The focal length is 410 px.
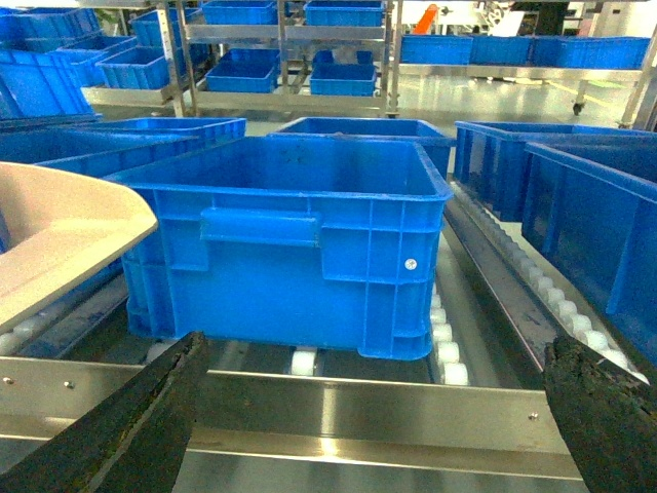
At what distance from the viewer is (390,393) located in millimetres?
348

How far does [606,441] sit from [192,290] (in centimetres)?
37.3

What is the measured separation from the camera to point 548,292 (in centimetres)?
54.1

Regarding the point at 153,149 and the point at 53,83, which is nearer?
the point at 153,149

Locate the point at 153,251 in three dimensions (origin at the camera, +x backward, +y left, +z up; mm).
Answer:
(-385, 170, 5)

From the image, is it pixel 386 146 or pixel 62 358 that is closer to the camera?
pixel 62 358

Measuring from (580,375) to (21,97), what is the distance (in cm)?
127.5

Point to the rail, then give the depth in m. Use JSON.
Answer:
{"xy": [370, 406], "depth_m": 0.354}

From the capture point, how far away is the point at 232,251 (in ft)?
1.231

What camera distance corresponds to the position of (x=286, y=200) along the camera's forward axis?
1.148 ft

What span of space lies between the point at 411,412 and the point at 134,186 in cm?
30.9

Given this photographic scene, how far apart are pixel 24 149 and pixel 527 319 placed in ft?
2.996

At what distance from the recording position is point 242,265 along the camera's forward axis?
38.0 cm

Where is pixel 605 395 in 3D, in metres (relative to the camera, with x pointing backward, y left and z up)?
(-0.079, -0.052, -0.027)

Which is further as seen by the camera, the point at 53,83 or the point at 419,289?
the point at 53,83

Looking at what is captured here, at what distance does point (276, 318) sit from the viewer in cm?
40.3

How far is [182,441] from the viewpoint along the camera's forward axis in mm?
87

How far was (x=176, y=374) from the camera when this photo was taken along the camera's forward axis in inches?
3.22
